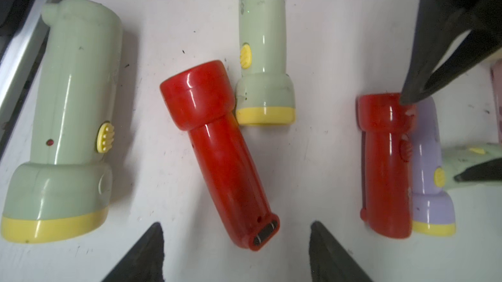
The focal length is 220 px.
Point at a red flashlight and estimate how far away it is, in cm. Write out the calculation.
Location: (197, 92)
Opposite edges: (188, 69), (257, 250)
Size in pixels = √((257 − 188)² + (250 − 69)²) = 194 px
Physical size ≈ 11.8 cm
Depth = focal length × physical size / size in pixels = 220 × 11.8 / 194 = 13.4 cm
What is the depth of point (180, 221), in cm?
16.3
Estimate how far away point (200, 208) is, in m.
0.168
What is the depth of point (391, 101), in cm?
18.5
